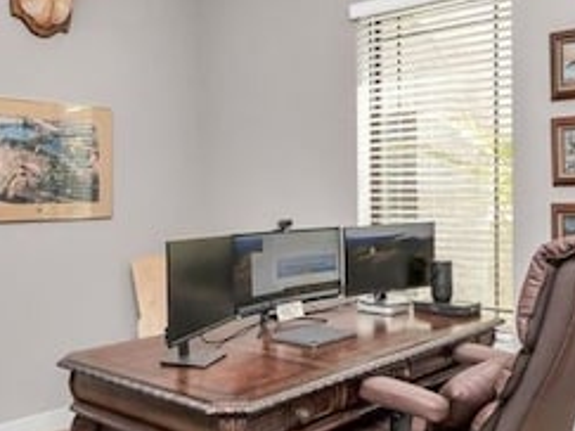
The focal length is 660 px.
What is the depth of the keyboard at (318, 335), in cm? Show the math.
Endpoints: (270, 334), (355, 334)
Real span ~ 33.0 cm
Span in pixels = 355 - 270 = 85 px
Distance = focal length * real span / span in pixels = 660 * 33.0 / 85 = 256.2 cm
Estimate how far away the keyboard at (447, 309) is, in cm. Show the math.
Endpoints: (413, 309), (481, 310)
Real span ~ 31.6 cm
Span in pixels = sqrt((481 - 413)**2 + (310 - 309)**2) = 68 px
Distance = focal length * real span / span in pixels = 660 * 31.6 / 68 = 306.7 cm
